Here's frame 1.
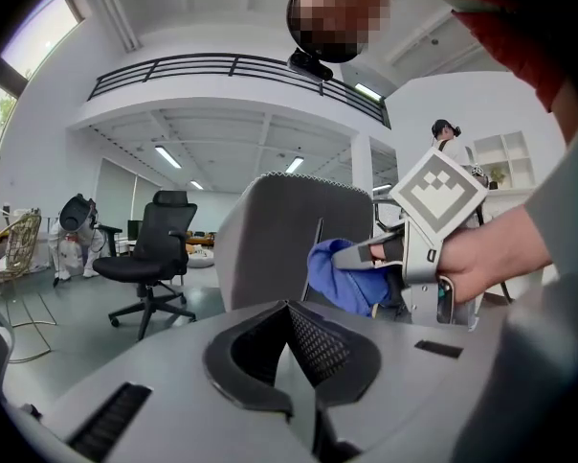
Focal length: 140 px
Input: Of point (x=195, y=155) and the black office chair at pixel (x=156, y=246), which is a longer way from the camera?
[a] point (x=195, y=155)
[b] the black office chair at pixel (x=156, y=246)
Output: a
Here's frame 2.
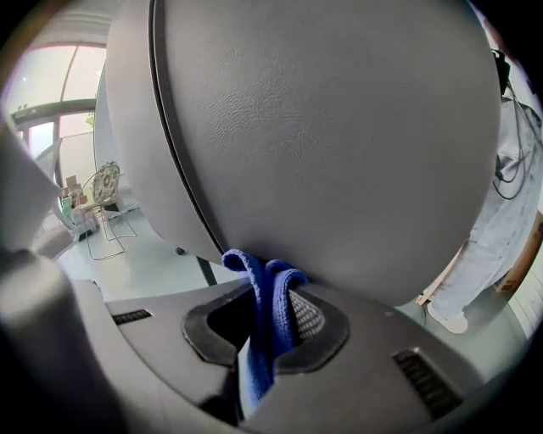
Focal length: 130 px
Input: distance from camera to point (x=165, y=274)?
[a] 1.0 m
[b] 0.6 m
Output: b
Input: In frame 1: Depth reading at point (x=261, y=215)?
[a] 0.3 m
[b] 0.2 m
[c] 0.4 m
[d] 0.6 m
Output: a
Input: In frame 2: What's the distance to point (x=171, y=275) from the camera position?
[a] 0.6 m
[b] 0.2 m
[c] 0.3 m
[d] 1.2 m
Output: a
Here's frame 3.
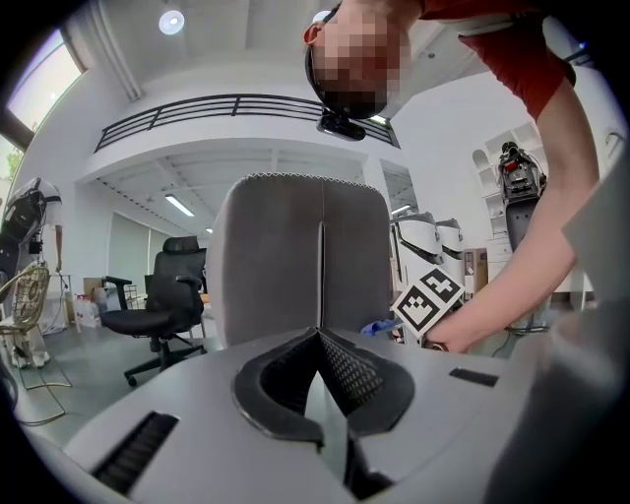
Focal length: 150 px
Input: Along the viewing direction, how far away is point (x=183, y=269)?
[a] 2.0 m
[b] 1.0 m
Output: b
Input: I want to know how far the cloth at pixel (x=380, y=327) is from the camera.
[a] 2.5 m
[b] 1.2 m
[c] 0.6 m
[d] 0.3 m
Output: d
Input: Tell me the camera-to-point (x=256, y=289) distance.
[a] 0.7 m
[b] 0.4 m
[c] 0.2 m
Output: c
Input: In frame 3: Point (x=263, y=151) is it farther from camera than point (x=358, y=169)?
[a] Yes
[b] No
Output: b
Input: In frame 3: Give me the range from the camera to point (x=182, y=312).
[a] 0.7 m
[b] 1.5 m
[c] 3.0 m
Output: a
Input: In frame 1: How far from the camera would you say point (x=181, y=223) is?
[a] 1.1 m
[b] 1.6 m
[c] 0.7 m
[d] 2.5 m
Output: a
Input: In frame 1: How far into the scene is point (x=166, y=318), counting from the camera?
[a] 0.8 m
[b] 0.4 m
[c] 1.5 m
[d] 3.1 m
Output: a
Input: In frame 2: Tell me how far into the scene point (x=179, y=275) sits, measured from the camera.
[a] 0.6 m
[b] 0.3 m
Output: a
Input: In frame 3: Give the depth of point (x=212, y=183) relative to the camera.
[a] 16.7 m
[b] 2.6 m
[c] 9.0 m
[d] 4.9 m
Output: b
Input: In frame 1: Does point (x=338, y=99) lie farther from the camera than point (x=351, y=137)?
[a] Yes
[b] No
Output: b
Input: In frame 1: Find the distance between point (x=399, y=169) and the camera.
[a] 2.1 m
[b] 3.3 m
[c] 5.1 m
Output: a
